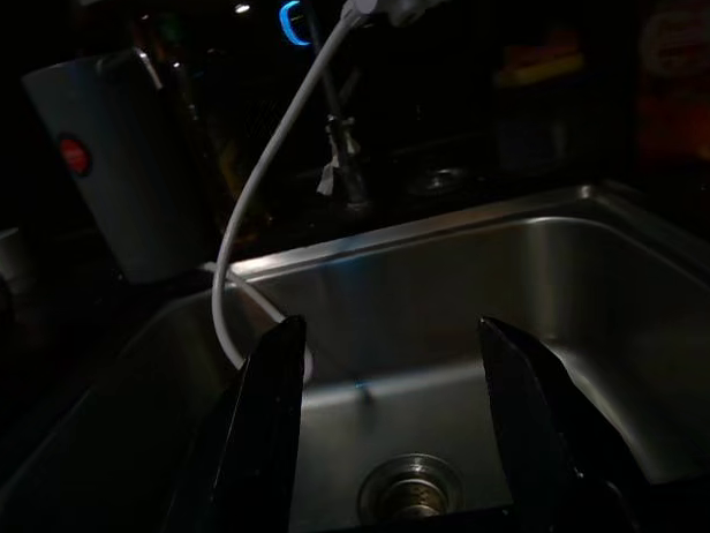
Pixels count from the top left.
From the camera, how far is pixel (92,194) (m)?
0.510 metres, roughly.
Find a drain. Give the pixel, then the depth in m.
(409,493), 0.484 metres
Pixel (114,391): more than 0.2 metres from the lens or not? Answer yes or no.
yes
